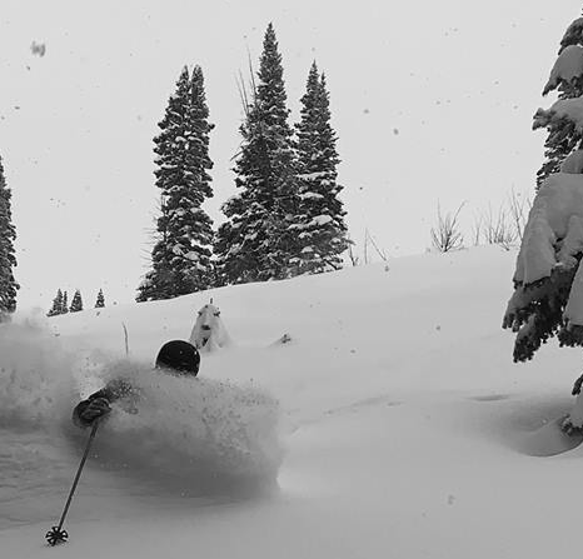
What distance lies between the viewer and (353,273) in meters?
21.8

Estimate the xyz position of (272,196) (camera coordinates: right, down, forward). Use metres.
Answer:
(-1.00, -4.03, 36.24)

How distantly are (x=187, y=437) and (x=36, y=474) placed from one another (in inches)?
43.2

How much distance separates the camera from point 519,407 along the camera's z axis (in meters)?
9.26

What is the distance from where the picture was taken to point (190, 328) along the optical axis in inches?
759

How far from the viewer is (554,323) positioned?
8.27m

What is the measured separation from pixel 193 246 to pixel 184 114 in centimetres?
677

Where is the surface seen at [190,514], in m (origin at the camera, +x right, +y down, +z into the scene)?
(-0.65, 1.49, 4.86)

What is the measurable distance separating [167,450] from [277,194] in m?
31.6

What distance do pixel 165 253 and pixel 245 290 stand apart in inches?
560

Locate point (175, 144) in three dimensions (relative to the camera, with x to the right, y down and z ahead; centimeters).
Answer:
(-572, -665, 3628)

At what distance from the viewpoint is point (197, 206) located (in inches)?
1429

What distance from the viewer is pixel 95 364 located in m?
6.10

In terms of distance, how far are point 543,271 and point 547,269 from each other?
44mm

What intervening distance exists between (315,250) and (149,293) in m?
8.65

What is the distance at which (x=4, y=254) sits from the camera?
37.3 meters

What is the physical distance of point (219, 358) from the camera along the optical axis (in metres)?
16.7

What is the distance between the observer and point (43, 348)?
5922mm
